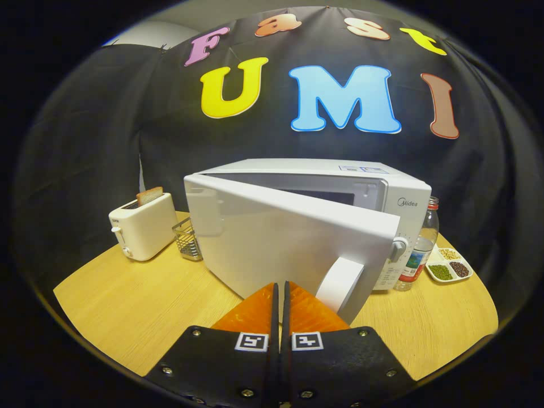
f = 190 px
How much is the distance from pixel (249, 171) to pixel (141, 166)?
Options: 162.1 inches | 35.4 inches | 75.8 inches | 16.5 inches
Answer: 35.4 inches
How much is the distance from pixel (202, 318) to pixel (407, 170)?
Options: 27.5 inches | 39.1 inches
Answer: 27.5 inches
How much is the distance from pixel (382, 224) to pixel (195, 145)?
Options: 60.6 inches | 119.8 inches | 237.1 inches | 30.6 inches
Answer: 30.6 inches
